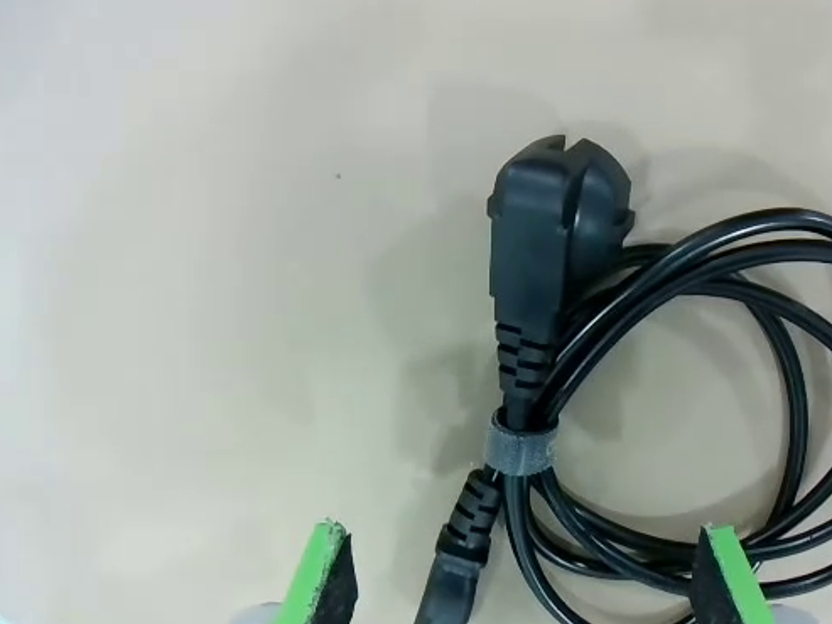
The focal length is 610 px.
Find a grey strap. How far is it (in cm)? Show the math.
Position in the image: (518, 449)
Opposite edges: (486, 445), (553, 457)
Size in pixels = √((553 − 486)² + (457 − 445)²) = 68 px
True size ≈ 1.9 cm
Distance from the camera = focal length × true size ÷ size in pixels = 610 × 1.9 ÷ 68 = 17.0 cm
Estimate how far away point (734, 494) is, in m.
0.186
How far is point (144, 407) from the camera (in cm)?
19.2
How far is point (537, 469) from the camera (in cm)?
16.6
